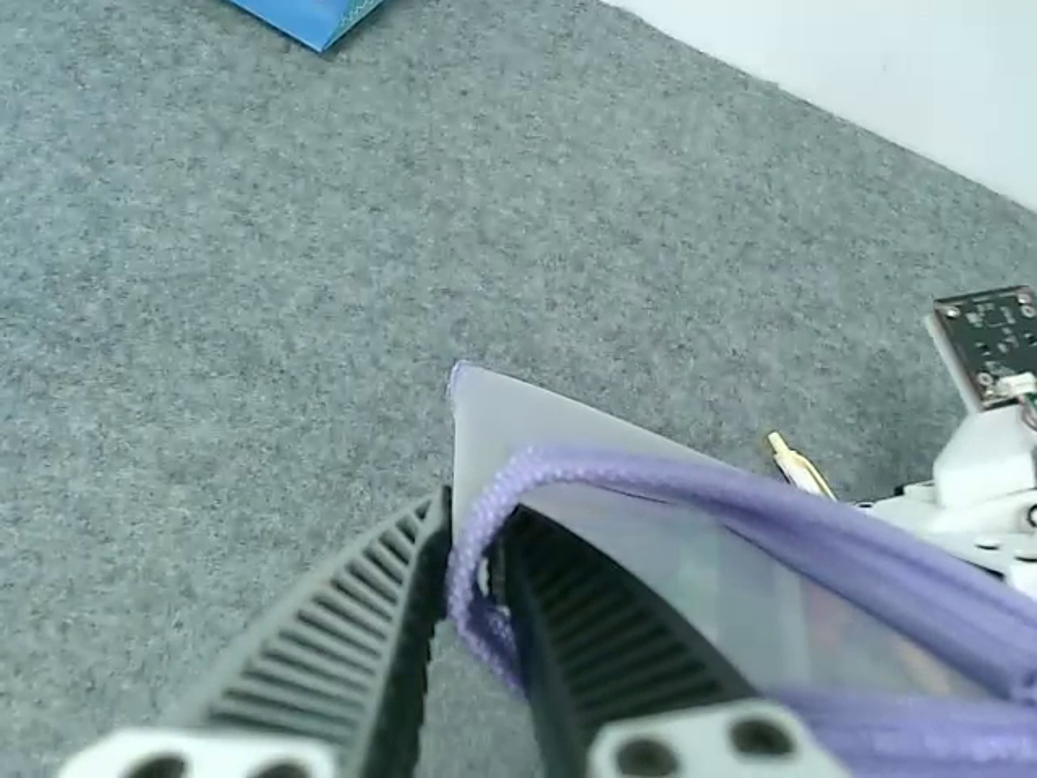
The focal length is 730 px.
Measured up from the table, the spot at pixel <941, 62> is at 5.4 cm.
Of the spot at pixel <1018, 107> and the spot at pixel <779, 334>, the spot at pixel <1018, 107> is higher.
